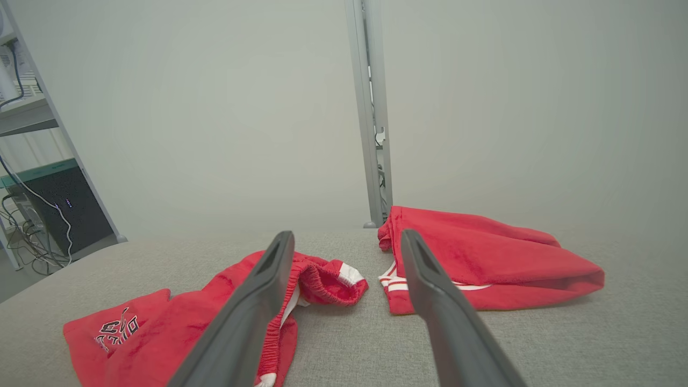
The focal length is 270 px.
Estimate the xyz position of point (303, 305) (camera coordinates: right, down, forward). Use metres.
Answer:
(-0.044, 0.098, 0.288)

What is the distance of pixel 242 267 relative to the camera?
263 millimetres

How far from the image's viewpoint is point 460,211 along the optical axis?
71.4cm

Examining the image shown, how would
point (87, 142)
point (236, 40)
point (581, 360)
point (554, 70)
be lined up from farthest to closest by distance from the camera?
point (87, 142) > point (236, 40) > point (554, 70) > point (581, 360)

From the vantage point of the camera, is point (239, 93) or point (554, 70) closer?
point (554, 70)

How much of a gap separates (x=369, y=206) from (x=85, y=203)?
1.942 meters

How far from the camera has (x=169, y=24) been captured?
2.083ft

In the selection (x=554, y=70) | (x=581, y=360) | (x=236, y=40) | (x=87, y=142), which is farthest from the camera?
(x=87, y=142)

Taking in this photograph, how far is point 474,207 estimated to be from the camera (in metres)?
0.705

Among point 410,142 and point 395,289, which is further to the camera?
point 410,142

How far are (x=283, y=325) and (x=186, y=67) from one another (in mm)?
730

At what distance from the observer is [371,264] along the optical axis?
35.1 centimetres

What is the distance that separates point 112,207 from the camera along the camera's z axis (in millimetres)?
934

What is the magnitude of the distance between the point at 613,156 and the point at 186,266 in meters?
0.915

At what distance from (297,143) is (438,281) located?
2.244 ft

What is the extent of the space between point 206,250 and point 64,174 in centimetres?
181.5

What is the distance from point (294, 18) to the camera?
0.589 meters

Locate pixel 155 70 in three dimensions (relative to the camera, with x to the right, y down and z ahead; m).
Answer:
(-0.503, -0.386, 0.692)

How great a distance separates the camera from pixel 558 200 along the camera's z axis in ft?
2.145

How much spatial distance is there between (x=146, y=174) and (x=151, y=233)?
0.234 m

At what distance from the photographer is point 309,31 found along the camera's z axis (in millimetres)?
597

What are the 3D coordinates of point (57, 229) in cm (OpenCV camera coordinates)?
(-167.8, 8.4, 148.8)
